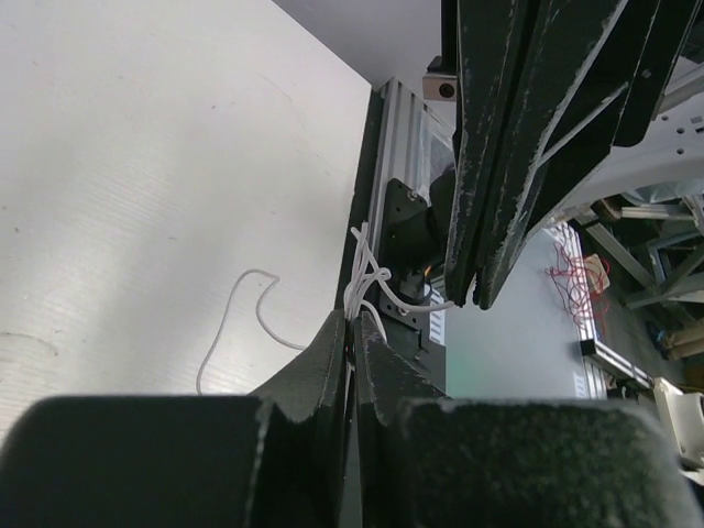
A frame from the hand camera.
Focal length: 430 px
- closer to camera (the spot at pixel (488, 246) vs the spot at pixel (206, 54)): The spot at pixel (488, 246)
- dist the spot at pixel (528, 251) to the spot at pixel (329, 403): 78.1 cm
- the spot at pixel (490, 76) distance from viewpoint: 10.5 cm
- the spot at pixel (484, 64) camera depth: 10.5 cm
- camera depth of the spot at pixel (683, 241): 370.4 cm
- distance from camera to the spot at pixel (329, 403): 7.4 cm
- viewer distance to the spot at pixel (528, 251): 78.4 cm
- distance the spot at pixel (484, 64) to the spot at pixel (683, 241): 457.7 cm
